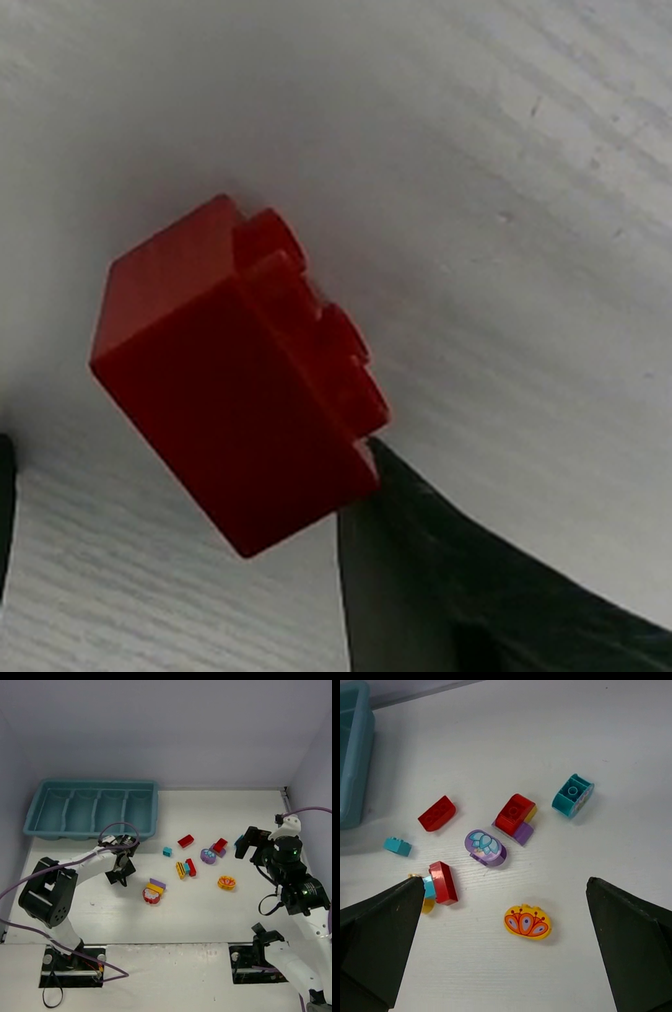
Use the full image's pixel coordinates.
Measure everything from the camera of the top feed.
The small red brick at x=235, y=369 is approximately 2.7 cm in width.
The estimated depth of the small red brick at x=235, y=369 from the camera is 10.9 cm.
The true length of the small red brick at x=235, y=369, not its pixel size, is 4.1 cm.
